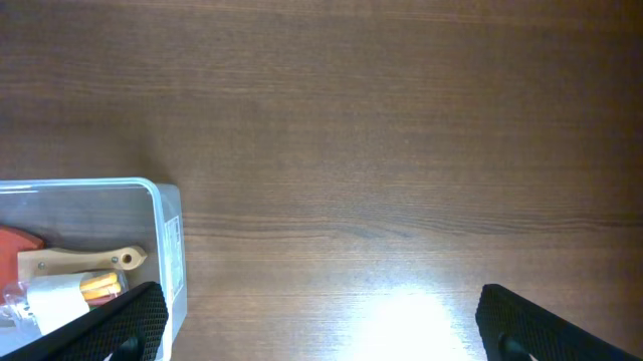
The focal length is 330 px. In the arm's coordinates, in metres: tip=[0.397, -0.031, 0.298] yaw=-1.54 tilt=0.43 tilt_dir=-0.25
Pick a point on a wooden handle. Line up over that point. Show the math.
Wooden handle: at (52, 261)
Spot straight below the gripper: (288, 203)
Error right in the image ≈ -0.260 m
Error up in the image ≈ -0.061 m
Image right, in the arm's axes = (cos(yaw), sin(yaw)) = (cos(-1.54), sin(-1.54)) = (0.031, -1.000)
Image up, in the arm's axes = (-sin(yaw), cos(yaw)) = (1.000, 0.031)
Move = error right × image right + error up × image up = -0.260 × (0.031, -1.000) + (-0.061) × (1.000, 0.031) = (-0.069, 0.258) m
New position = tip + move = (0.397, -0.031) + (-0.069, 0.258) = (0.328, 0.227) m
Length of the move = √((-0.069)² + 0.258²) = 0.267 m
Lined up already (within 0.02 m)? 0.267 ≥ 0.02, so no
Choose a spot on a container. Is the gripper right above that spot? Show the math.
Container: at (108, 214)
Spot straight below the gripper: (288, 203)
Error right in the image ≈ -0.211 m
Error up in the image ≈ -0.011 m
Image right, in the arm's axes = (cos(yaw), sin(yaw)) = (cos(-1.54), sin(-1.54)) = (0.031, -1.000)
Image up, in the arm's axes = (-sin(yaw), cos(yaw)) = (1.000, 0.031)
Move = error right × image right + error up × image up = -0.211 × (0.031, -1.000) + (-0.011) × (1.000, 0.031) = (-0.018, 0.211) m
New position = tip + move = (0.397, -0.031) + (-0.018, 0.211) = (0.379, 0.180) m
Length of the move = √((-0.018)² + 0.211²) = 0.212 m
Lined up (within 0.02 m)? 0.212 ≥ 0.02, so no
